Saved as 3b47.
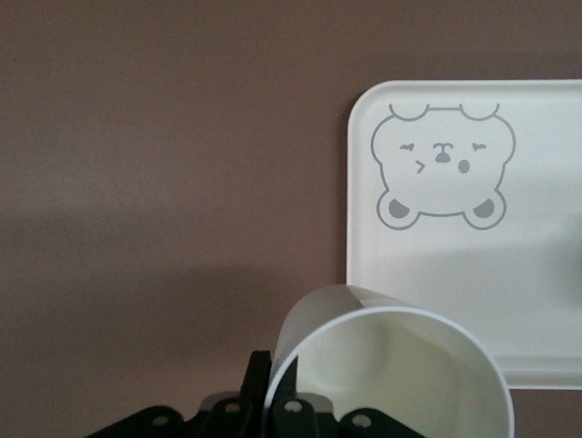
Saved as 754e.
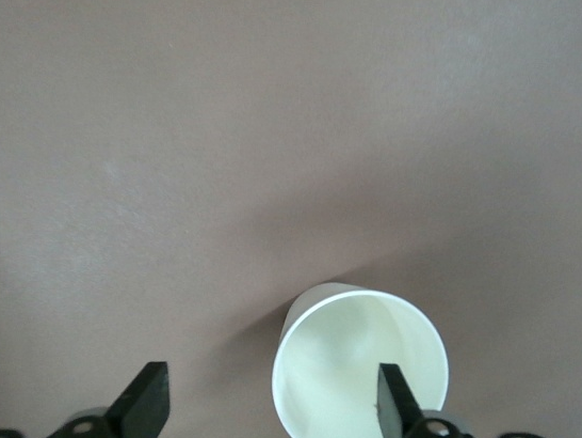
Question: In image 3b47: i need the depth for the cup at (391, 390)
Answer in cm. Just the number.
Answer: 19.2

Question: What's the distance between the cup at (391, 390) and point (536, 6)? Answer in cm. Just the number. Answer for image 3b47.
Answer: 28.0

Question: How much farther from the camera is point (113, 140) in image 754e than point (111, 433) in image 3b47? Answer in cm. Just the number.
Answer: 14.2

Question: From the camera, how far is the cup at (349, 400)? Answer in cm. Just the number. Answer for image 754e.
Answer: 22.2

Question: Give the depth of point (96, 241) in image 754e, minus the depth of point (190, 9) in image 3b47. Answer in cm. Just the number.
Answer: -6.0

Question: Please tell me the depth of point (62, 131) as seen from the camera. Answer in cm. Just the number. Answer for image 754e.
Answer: 24.3

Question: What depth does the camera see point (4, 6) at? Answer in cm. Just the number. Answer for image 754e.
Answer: 24.0

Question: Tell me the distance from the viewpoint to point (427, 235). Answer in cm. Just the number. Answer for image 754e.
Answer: 25.8

